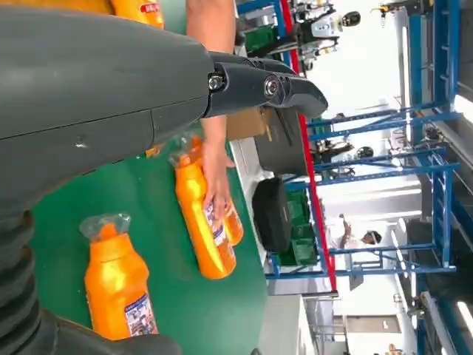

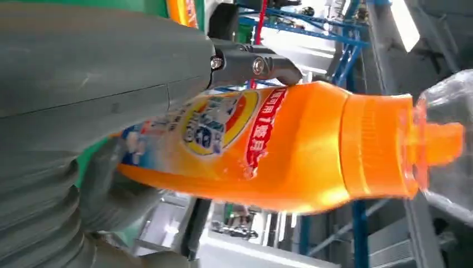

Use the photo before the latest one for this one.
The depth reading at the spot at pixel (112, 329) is 38.9 cm.
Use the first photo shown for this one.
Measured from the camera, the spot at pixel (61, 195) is 39.5 cm away.
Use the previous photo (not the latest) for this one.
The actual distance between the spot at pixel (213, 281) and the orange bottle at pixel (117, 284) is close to 45.7 cm.
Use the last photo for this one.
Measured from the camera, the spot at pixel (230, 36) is 114.0 cm away.
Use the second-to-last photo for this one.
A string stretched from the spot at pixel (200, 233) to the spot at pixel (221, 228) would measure 6.5 cm.
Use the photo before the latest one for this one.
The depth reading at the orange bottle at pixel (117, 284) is 39.1 cm.
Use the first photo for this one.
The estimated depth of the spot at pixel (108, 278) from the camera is 38.9 cm.
